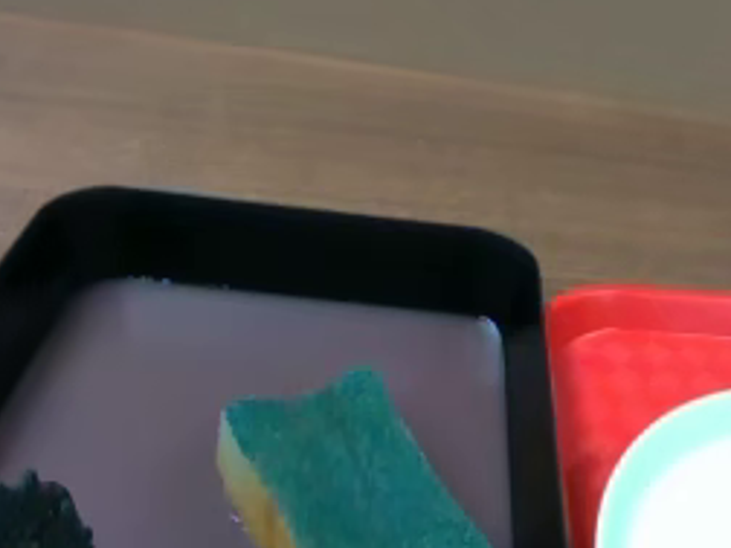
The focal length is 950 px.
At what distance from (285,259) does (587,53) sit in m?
0.294

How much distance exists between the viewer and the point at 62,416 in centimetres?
33.8

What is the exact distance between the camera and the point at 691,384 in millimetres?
367

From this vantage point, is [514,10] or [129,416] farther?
[514,10]

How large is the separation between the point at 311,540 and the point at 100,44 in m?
0.399

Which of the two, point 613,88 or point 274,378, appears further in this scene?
point 613,88

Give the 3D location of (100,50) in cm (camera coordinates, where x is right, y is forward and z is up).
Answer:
(-14.9, 57.3, 12.9)

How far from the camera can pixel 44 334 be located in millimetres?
364

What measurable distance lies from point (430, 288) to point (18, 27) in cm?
33.7

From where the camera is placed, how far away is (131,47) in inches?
22.88

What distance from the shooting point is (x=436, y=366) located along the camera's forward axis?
367 millimetres

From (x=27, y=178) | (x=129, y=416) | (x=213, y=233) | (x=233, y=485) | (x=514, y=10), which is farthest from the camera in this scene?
(x=514, y=10)

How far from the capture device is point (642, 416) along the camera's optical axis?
352mm

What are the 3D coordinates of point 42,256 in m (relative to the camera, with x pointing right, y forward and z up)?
(-0.111, 0.362, 0.007)

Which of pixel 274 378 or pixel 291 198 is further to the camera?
pixel 291 198

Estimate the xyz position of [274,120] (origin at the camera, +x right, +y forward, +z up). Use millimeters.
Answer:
(-47, 526, 84)

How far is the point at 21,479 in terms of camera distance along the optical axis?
12.41 inches

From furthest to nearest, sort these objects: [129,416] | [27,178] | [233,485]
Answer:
1. [27,178]
2. [129,416]
3. [233,485]

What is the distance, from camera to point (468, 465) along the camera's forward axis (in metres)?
0.327

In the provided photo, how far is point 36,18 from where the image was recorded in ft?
1.968

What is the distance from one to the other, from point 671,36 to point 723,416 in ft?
1.053

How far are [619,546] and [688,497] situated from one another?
4.2cm

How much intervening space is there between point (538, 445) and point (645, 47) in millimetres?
357
